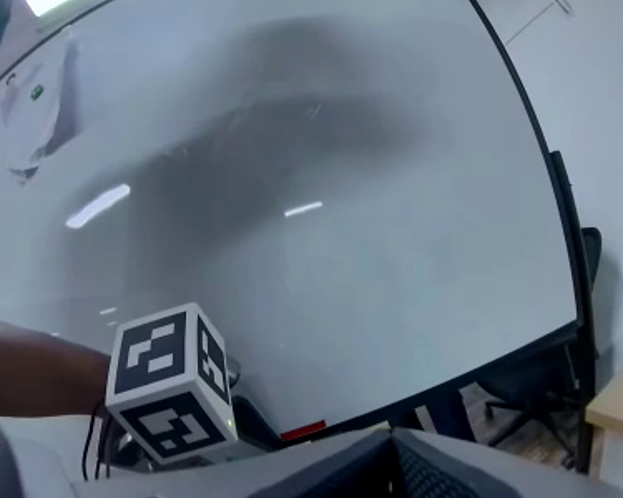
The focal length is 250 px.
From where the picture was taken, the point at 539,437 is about 62.5 cm away.
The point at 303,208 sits 30.3 cm from the camera.
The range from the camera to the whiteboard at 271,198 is 30.6 cm.
